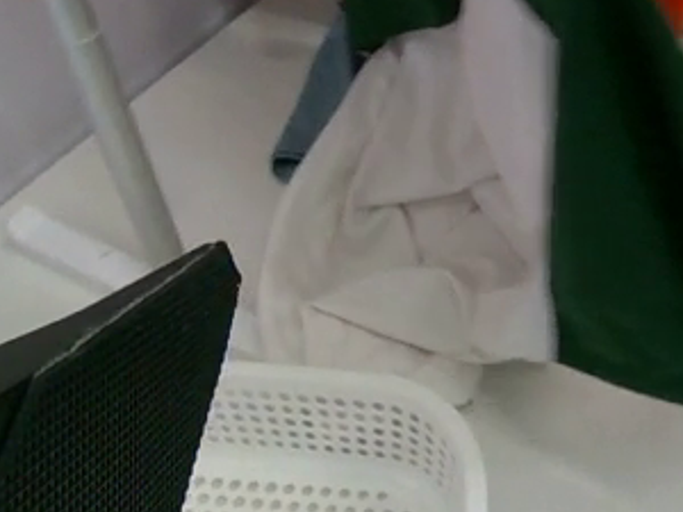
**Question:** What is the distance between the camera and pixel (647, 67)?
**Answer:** 285 mm.

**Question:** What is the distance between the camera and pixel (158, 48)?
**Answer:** 893 mm.

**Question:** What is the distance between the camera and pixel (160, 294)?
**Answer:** 127 mm.

